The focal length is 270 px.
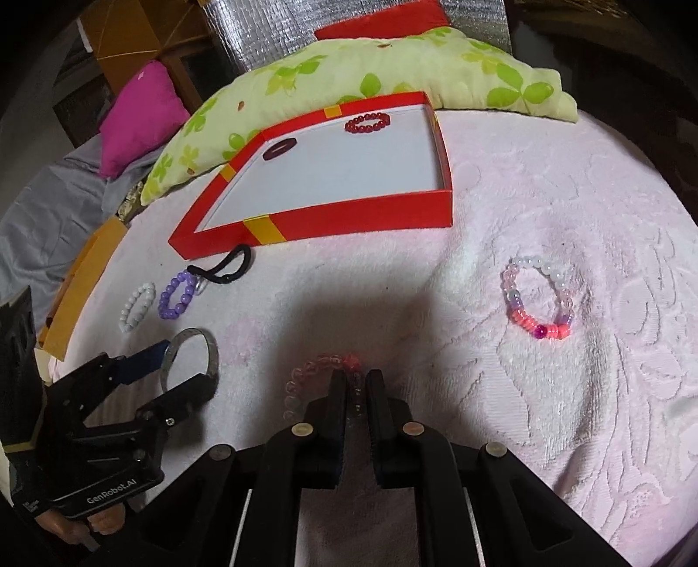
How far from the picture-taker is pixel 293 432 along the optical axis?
0.078 meters

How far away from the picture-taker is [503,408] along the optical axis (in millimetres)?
103

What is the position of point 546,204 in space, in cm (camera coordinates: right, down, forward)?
(15.3, -8.2, 16.2)

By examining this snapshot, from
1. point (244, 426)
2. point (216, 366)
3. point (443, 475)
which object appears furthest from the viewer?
point (216, 366)

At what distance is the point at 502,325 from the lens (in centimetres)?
12.4

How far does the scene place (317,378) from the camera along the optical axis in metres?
0.137

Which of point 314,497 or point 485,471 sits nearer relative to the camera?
point 485,471

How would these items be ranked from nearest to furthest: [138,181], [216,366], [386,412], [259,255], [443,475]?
[443,475], [386,412], [216,366], [259,255], [138,181]

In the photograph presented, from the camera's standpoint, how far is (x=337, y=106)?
31.4 centimetres

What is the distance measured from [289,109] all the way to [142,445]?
443 mm

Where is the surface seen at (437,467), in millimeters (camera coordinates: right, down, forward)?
(23, 44, 62)

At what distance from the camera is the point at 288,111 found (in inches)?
12.89

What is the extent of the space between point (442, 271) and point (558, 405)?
10.0 centimetres

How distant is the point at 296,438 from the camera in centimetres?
7.5

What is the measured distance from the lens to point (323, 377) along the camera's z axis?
0.447 ft

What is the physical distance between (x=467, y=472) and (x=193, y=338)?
0.655 feet

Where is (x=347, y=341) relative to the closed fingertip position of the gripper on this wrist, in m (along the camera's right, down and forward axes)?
(-0.004, -0.018, 0.014)

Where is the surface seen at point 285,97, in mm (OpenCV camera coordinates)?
(-107, -329, 313)

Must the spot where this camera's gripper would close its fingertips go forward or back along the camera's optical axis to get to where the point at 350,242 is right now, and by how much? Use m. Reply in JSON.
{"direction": "forward", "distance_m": 0.054}

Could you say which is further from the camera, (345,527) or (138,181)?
(138,181)

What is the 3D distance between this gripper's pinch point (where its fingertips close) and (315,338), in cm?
3.6

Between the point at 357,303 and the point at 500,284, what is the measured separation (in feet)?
0.278

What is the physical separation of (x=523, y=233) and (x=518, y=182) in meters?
0.069

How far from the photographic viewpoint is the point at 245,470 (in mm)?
65

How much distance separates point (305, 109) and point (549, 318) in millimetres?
411

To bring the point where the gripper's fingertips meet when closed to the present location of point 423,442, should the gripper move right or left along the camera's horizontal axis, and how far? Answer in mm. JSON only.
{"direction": "right", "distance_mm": 20}
